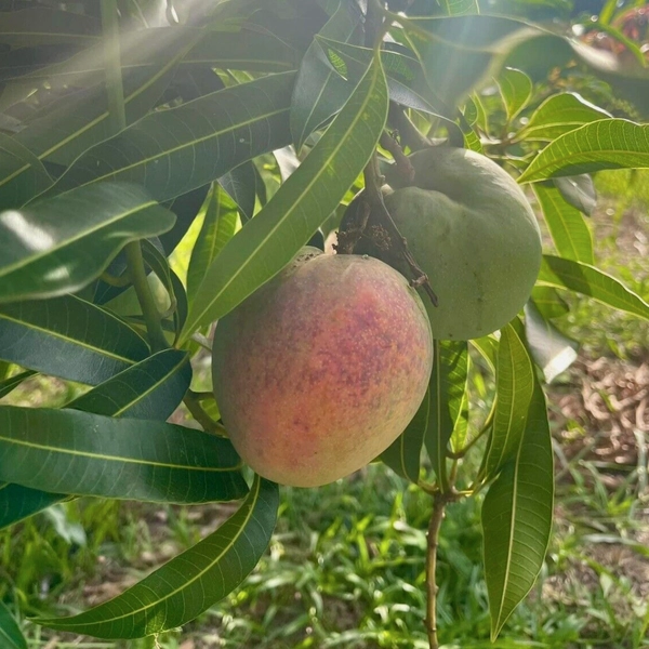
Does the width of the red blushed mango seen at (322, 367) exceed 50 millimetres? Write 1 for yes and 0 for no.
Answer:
1
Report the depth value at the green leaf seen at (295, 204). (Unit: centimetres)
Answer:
Its depth is about 40.3 centimetres.
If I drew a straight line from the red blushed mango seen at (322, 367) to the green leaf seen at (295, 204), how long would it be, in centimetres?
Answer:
The distance is about 7.3 centimetres.
